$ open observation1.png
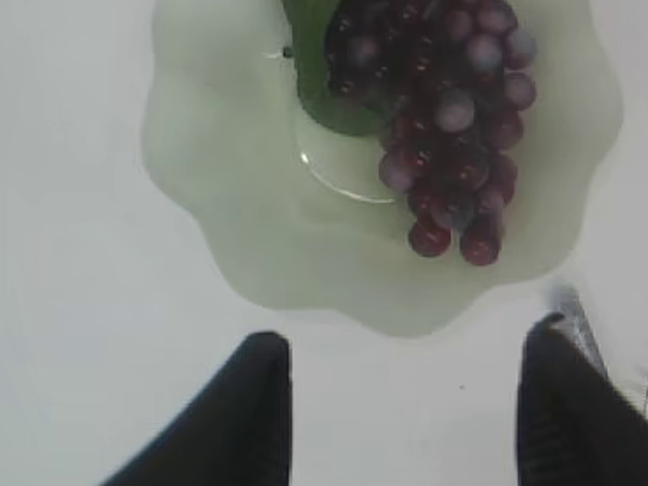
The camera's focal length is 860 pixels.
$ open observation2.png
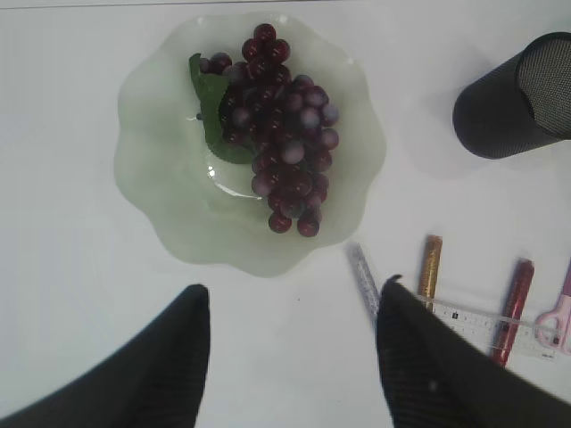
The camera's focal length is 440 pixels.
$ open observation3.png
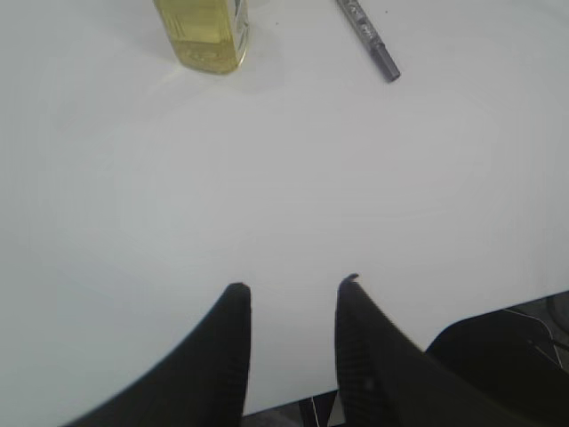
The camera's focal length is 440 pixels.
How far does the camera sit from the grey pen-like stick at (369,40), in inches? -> 15.1 in.
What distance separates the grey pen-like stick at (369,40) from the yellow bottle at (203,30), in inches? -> 5.8 in.
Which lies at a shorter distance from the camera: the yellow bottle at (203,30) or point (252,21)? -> The yellow bottle at (203,30).
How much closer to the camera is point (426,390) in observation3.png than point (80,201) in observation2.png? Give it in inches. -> 12.7 in.
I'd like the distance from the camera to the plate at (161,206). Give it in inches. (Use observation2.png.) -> 14.0 in.
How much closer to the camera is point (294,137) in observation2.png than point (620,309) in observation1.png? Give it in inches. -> 3.7 in.
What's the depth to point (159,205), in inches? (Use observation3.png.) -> 14.2 in.
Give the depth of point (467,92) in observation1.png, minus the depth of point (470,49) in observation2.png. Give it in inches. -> -2.4 in.
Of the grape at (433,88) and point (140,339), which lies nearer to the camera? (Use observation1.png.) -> The grape at (433,88).
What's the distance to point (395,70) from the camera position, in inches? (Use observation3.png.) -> 14.9 in.
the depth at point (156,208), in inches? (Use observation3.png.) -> 14.1 in.
